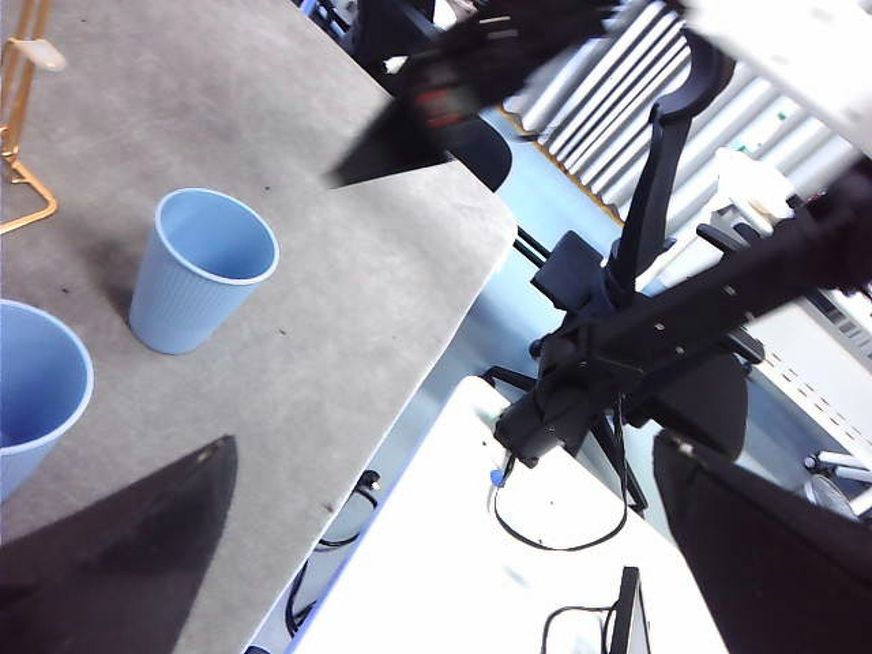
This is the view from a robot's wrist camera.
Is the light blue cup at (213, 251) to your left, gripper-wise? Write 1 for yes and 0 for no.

1

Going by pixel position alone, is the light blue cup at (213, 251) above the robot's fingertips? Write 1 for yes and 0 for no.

1

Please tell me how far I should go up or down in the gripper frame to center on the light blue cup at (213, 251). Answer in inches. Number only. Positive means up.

-1.4

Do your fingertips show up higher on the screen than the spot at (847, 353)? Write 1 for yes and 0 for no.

0

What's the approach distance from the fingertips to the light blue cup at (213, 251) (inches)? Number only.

13.1

